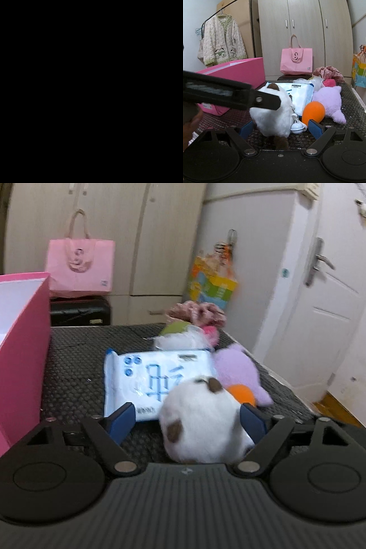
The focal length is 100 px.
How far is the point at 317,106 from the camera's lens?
0.17m

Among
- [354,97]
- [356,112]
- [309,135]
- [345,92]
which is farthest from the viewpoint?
[345,92]

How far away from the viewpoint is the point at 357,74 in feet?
2.05

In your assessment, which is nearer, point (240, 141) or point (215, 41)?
point (240, 141)

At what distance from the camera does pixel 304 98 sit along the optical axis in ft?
0.70

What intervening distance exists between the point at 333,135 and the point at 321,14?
122.6 centimetres

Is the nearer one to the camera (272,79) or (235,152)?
(235,152)

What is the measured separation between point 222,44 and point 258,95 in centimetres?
117.3

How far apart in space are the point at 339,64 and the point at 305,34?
1.612 ft

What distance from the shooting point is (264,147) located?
0.15m

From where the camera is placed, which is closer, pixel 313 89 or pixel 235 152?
pixel 235 152

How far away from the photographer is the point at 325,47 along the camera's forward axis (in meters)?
0.95

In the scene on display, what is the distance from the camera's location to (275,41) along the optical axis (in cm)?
108.3

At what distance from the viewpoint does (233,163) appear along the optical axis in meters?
0.04

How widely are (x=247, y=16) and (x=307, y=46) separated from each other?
0.91 meters

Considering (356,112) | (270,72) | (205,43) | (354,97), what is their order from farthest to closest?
(270,72)
(205,43)
(354,97)
(356,112)

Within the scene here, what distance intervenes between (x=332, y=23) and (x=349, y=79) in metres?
0.66

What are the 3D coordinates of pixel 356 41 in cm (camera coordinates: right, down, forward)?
(86.5, -55.5, 77.8)

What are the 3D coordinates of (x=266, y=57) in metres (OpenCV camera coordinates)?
(-0.102, -0.394, 1.185)

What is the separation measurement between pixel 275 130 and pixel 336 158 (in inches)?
4.28

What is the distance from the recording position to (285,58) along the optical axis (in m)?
1.03

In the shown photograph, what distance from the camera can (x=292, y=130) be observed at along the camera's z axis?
0.15 meters

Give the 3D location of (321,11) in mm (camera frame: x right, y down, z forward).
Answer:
(481, -874, 800)
